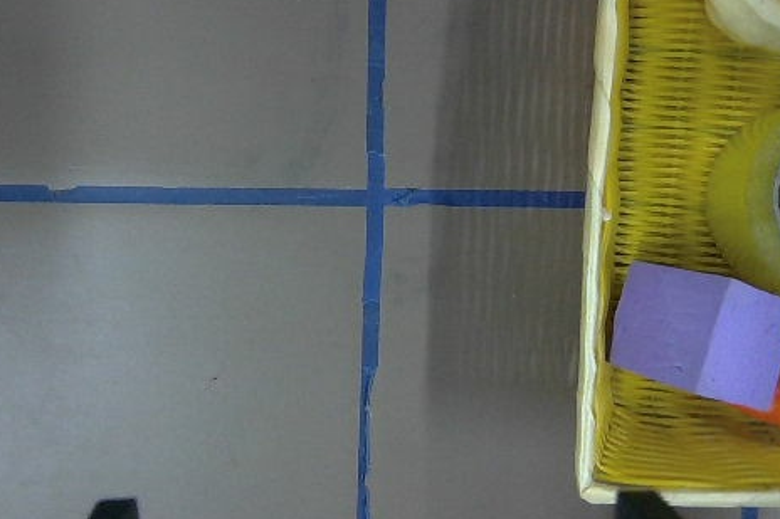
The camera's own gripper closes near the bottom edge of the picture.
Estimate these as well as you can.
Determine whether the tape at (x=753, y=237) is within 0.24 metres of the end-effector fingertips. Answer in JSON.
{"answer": false}
